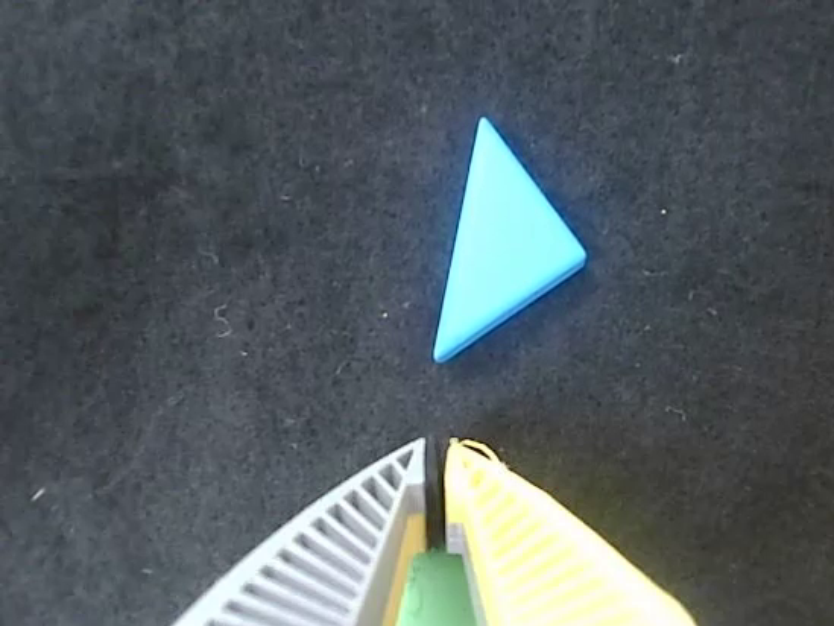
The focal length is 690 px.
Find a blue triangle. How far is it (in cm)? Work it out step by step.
Location: (505, 245)
Edge pixels: (455, 238), (583, 264)
Apparent size = sqrt((583 - 455)^2 + (264 - 238)^2) = 131 px
Physical size: about 2.4 cm
Distance = focal length * physical size / apparent size = 690 * 2.4 / 131 = 12.6 cm
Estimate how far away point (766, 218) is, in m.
0.131
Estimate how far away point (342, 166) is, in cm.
13.9
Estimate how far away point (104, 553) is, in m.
0.137
